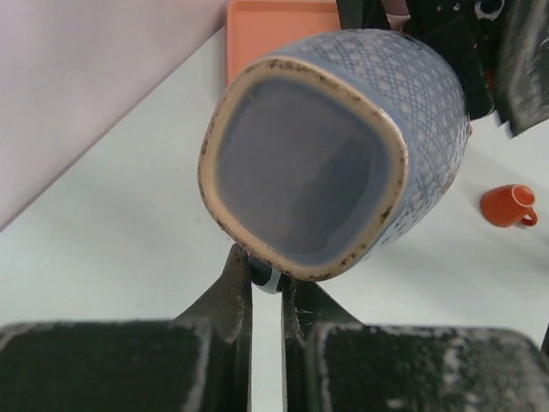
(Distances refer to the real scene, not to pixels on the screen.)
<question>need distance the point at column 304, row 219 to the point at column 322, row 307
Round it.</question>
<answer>It's about 2 cm.</answer>
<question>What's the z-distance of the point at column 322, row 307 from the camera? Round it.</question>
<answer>Maybe 9 cm.</answer>
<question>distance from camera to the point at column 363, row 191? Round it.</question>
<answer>8 cm or so.</answer>
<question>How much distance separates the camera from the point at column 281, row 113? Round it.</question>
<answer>Maybe 9 cm.</answer>
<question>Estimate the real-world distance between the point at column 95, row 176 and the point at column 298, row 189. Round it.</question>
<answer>Around 52 cm.</answer>
